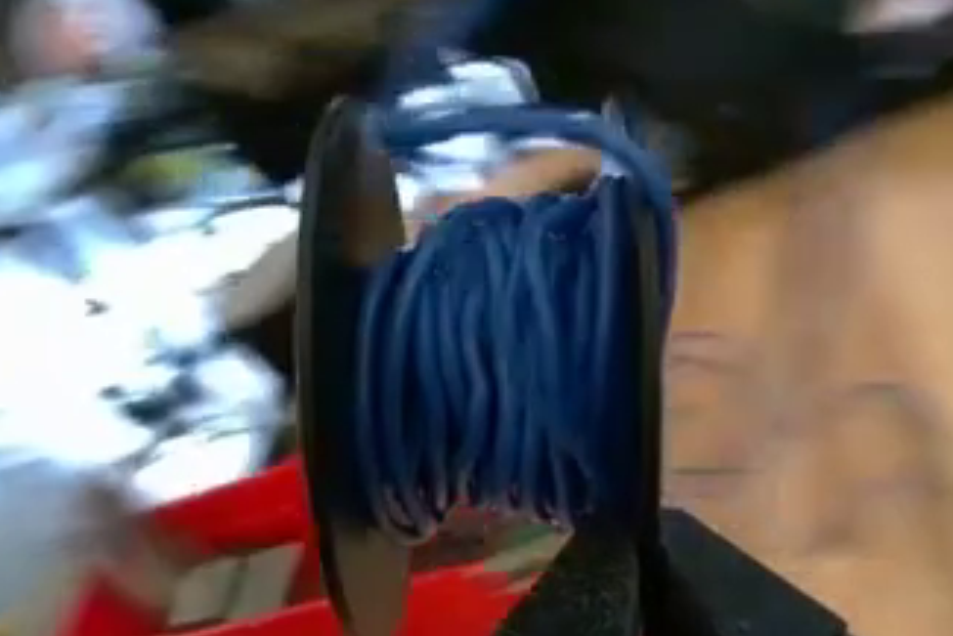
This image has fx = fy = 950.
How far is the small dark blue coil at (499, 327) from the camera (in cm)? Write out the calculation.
Physical span ~ 3.6 cm
Endpoints: (361, 312), (638, 343)
Apparent span = sqrt((638 - 361)**2 + (343 - 312)**2) = 279 px
Depth = focal length * physical span / apparent span = 950 * 3.6 / 279 = 12.3 cm
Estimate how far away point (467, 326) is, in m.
0.120
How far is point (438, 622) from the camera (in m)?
0.406
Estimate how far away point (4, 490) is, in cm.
327.1
